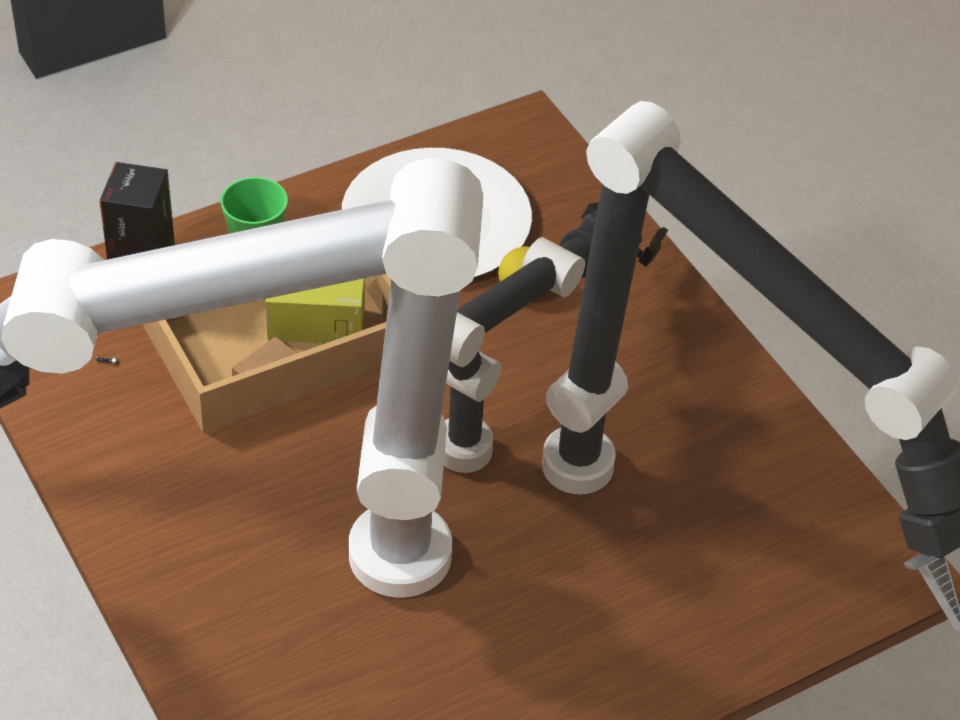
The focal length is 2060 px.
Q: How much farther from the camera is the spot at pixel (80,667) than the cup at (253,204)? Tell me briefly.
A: 0.62 m more distance.
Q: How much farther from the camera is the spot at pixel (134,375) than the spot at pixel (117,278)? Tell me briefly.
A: 0.57 m more distance.
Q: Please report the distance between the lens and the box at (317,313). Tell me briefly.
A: 2.66 m, roughly.
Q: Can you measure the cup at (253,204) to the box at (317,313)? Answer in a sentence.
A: That's roughly 0.23 m.
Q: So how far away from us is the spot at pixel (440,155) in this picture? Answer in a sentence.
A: I'd say 2.93 m.
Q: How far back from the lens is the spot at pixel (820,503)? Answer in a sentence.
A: Its depth is about 2.56 m.
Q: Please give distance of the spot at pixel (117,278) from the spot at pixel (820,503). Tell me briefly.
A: About 0.96 m apart.
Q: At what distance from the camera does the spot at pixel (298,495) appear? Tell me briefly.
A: Around 2.54 m.
